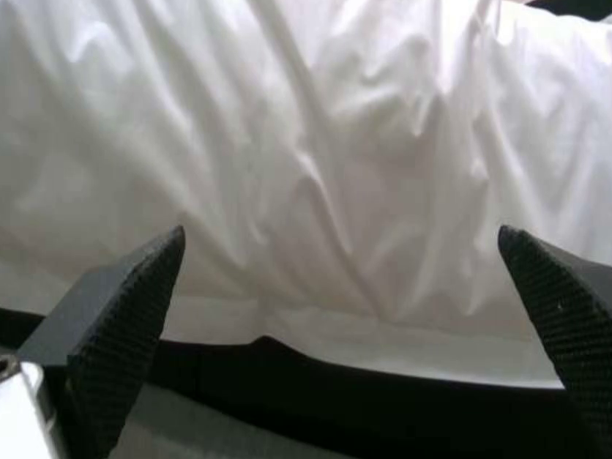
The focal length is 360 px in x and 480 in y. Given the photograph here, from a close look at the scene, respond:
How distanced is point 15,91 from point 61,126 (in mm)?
34

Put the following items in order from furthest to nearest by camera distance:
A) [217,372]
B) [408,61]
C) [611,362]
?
[217,372] > [408,61] > [611,362]

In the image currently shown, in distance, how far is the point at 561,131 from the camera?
24.2 centimetres

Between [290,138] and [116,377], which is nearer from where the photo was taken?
[116,377]

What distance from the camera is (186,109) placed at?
0.793 feet

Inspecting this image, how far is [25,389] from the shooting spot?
68mm

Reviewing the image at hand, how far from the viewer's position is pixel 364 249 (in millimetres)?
261

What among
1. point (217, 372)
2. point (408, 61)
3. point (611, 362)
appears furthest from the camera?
point (217, 372)

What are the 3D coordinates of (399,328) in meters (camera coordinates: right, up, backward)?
(0.074, -0.058, -0.281)

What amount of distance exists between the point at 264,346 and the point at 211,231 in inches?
4.34

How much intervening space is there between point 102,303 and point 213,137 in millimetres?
171

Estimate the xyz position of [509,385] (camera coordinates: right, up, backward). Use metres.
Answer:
(0.151, -0.087, -0.262)

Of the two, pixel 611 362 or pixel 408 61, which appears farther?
pixel 408 61

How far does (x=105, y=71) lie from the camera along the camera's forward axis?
23.7 centimetres

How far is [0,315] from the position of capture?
0.357 m

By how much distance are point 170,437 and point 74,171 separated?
232 mm

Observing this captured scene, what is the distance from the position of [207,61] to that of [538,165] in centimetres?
23.0

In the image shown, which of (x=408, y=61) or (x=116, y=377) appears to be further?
(x=408, y=61)

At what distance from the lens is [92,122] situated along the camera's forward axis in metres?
0.241

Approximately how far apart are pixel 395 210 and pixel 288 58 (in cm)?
10.8

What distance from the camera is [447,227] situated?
0.252m

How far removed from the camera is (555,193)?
9.48 inches

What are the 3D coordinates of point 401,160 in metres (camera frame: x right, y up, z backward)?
(0.066, 0.035, -0.247)
